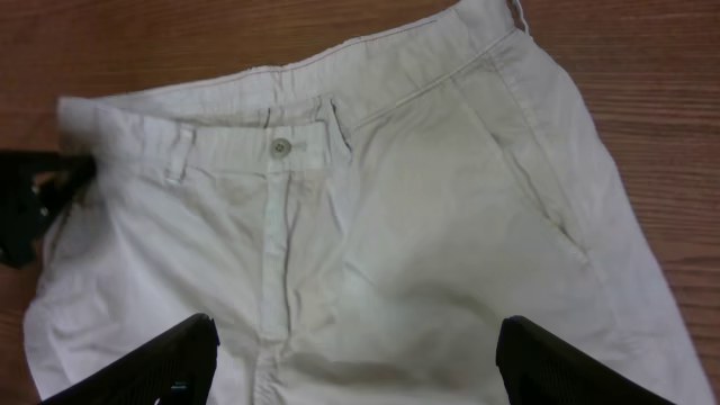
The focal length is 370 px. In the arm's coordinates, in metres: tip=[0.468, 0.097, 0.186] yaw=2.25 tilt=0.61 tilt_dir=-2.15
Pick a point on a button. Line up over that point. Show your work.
Button: at (281, 146)
Where the gripper would land: (410, 283)
Error right in the image ≈ -0.111 m
Error up in the image ≈ 0.115 m
Image right, in the arm's axes = (cos(yaw), sin(yaw)) = (cos(2.25), sin(2.25)) = (-0.628, 0.778)
Image up, in the arm's axes = (-sin(yaw), cos(yaw)) = (-0.778, -0.628)
Move = error right · image right + error up · image up = -0.111 · (-0.628, 0.778) + 0.115 · (-0.778, -0.628) = (-0.020, -0.159) m
New position = tip + move = (0.468, 0.097) + (-0.020, -0.159) = (0.448, -0.062) m
Distance to move = √((-0.020)² + (-0.159)²) = 0.160 m
Lined up before the move (within 0.02 m)? 0.160 ≥ 0.02, so no
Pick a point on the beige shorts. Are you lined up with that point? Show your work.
Beige shorts: at (358, 198)
Where the gripper would land: (410, 283)
Error right in the image ≈ -0.041 m
Error up in the image ≈ 0.067 m
Image right, in the arm's axes = (cos(yaw), sin(yaw)) = (cos(2.25), sin(2.25)) = (-0.628, 0.778)
Image up, in the arm's axes = (-sin(yaw), cos(yaw)) = (-0.778, -0.628)
Move = error right · image right + error up · image up = -0.041 · (-0.628, 0.778) + 0.067 · (-0.778, -0.628) = (-0.026, -0.074) m
New position = tip + move = (0.468, 0.097) + (-0.026, -0.074) = (0.442, 0.023) m
Distance to move = √((-0.026)² + (-0.074)²) = 0.078 m
Lined up (within 0.02 m)? 0.078 ≥ 0.02, so no
